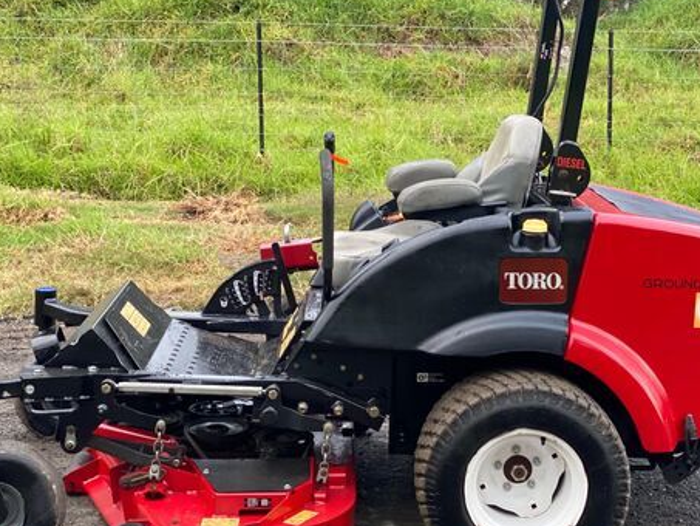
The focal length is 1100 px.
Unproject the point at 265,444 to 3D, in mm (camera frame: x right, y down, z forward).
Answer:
(-310, 662, 4024)

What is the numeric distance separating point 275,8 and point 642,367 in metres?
12.9

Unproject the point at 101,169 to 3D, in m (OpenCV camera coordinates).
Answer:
(-2.47, -0.93, 10.94)

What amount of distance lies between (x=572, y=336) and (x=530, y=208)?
47cm

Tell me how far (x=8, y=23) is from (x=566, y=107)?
1297cm

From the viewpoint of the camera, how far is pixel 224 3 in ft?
51.7

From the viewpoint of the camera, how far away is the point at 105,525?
163 inches

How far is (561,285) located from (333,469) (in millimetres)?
1044

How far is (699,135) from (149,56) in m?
7.17

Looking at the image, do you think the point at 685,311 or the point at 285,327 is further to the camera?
the point at 285,327

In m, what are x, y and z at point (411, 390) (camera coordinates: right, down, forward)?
(0.22, 0.46, 3.95)

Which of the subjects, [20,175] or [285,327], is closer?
[285,327]

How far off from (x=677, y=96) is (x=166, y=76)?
6429mm

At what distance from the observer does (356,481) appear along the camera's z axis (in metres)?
4.41

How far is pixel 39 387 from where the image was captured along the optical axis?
3806 millimetres

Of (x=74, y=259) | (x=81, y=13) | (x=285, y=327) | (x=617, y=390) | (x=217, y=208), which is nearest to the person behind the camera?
(x=617, y=390)

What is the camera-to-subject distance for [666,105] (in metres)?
13.0

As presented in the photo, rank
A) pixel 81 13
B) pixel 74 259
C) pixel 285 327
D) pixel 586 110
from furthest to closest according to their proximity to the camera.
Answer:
pixel 81 13 → pixel 586 110 → pixel 74 259 → pixel 285 327

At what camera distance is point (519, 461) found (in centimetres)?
373

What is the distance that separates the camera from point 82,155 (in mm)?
11202

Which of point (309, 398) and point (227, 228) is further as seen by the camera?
point (227, 228)

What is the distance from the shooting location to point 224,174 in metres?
10.9

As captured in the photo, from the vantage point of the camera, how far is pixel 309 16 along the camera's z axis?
15.8 meters
